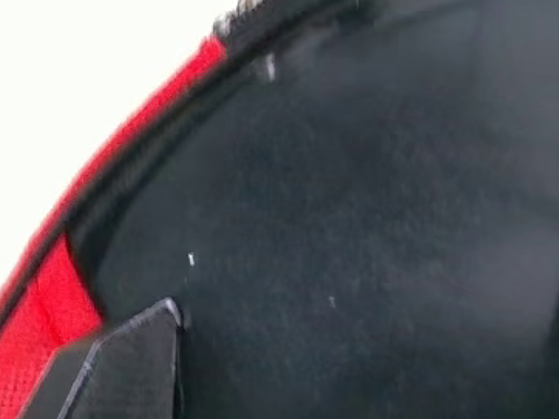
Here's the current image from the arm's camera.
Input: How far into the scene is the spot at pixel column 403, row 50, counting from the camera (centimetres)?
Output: about 11.0 centimetres
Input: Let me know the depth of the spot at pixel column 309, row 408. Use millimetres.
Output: about 91 millimetres
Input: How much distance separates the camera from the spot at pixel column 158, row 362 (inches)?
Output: about 3.4 inches
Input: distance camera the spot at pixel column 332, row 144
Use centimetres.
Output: about 10.7 centimetres
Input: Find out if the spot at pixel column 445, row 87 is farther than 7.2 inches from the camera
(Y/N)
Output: N
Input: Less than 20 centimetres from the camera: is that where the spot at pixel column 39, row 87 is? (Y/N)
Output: Y
